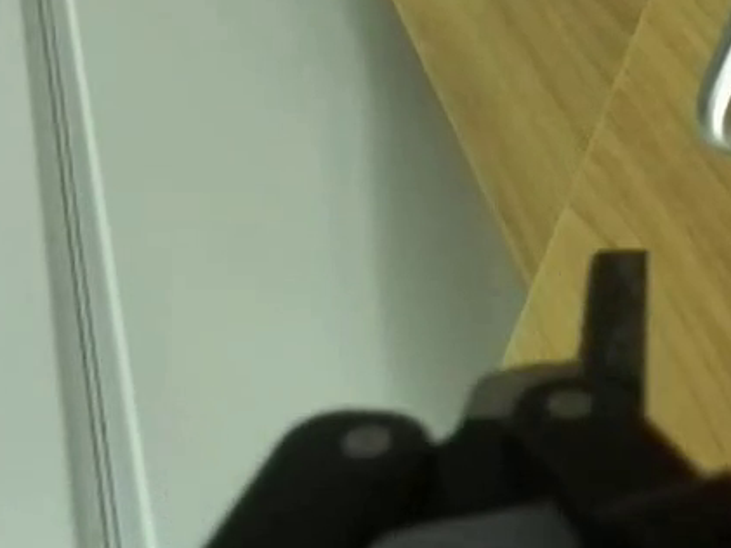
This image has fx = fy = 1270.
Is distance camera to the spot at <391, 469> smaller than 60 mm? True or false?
False.
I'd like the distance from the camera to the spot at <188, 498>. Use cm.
It's about 46.4 cm away.
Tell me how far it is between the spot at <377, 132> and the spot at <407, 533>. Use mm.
roughly 546 mm
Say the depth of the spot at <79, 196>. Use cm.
It's about 58.7 cm away.
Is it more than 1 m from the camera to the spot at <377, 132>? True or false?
False.
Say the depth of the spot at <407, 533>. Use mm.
Maybe 114 mm.
